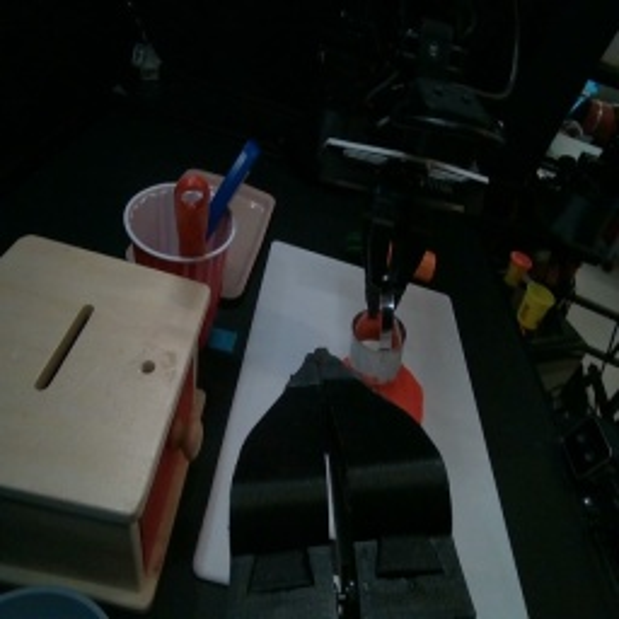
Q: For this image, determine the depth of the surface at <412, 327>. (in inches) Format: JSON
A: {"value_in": 19.0}
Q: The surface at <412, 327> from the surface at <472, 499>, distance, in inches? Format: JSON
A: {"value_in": 16.7}
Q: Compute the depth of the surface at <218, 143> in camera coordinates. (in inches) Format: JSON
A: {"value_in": 25.4}
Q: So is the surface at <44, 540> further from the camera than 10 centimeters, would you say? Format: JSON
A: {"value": true}
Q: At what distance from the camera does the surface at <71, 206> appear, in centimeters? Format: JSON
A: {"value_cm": 47.7}
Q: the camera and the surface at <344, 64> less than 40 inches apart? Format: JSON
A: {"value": true}
